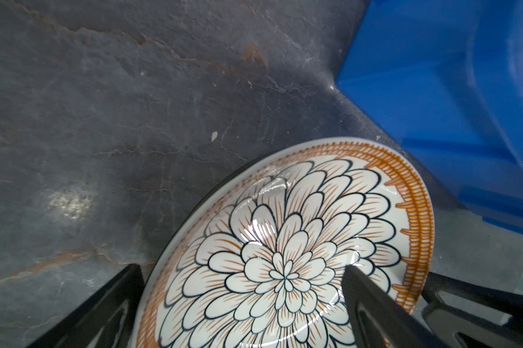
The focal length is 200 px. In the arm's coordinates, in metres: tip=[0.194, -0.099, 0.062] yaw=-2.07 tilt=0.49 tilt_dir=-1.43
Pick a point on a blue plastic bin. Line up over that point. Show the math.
Blue plastic bin: pixel (430, 73)
Where the gripper would land: (219, 243)
Gap right in the picture ≈ 0.102 m
Gap up in the picture ≈ 0.091 m
Picture right, in the arm's axes = (cos(yaw), sin(yaw)) = (cos(-2.07), sin(-2.07)) = (-0.479, -0.878)
Picture up, in the arm's axes = (-sin(yaw), cos(yaw)) = (0.878, -0.479)
Move = gap right × picture right + gap up × picture up = 0.102 × (-0.479, -0.878) + 0.091 × (0.878, -0.479) = (0.031, -0.133) m
Target = tip + move = (0.194, -0.099) + (0.031, -0.133) = (0.225, -0.232) m
Distance to move = √(0.031² + (-0.133)²) = 0.137 m
Lined up already (within 0.02 m)? 0.137 ≥ 0.02, so no
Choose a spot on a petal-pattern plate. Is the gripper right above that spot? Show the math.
Petal-pattern plate: pixel (329, 206)
Where the gripper would land: (219, 243)
Gap right in the picture ≈ 0.084 m
Gap up in the picture ≈ 0.011 m
Picture right, in the arm's axes = (cos(yaw), sin(yaw)) = (cos(-2.07), sin(-2.07)) = (-0.479, -0.878)
Picture up, in the arm's axes = (-sin(yaw), cos(yaw)) = (0.878, -0.479)
Move = gap right × picture right + gap up × picture up = 0.084 × (-0.479, -0.878) + 0.011 × (0.878, -0.479) = (-0.031, -0.079) m
Target = tip + move = (0.194, -0.099) + (-0.031, -0.079) = (0.163, -0.178) m
Distance to move = √((-0.031)² + (-0.079)²) = 0.085 m
Lined up (within 0.02 m)? 0.085 ≥ 0.02, so no
